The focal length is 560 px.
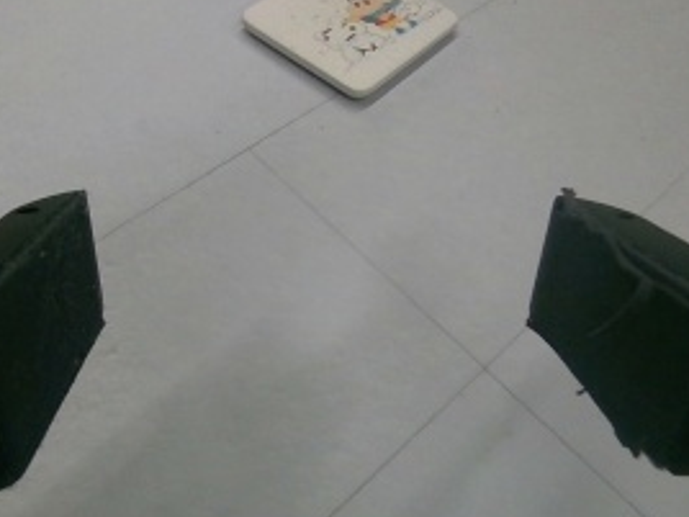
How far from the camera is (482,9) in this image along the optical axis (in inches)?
8.63

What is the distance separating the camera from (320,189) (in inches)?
6.48

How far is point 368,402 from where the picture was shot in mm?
132

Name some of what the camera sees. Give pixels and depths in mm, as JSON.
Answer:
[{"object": "small white square tile", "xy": [348, 27], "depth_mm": 196}]

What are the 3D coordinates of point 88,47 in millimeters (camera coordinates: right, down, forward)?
(-88, -73, 185)

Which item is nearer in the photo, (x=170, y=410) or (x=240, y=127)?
(x=170, y=410)

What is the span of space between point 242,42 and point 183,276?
9.6 cm

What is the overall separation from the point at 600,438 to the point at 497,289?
0.043m

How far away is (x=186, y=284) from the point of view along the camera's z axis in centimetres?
14.2

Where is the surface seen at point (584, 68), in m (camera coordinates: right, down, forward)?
(0.083, -0.066, 0.208)

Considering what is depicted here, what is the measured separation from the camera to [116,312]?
0.135 m

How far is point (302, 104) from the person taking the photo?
0.182 meters

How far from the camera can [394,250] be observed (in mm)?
156

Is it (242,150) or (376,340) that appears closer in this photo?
(376,340)

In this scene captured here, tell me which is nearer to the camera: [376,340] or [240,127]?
[376,340]

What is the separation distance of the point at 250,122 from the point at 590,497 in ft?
0.445

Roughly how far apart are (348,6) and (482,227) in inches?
3.79

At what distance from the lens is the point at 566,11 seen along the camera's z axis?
0.224m
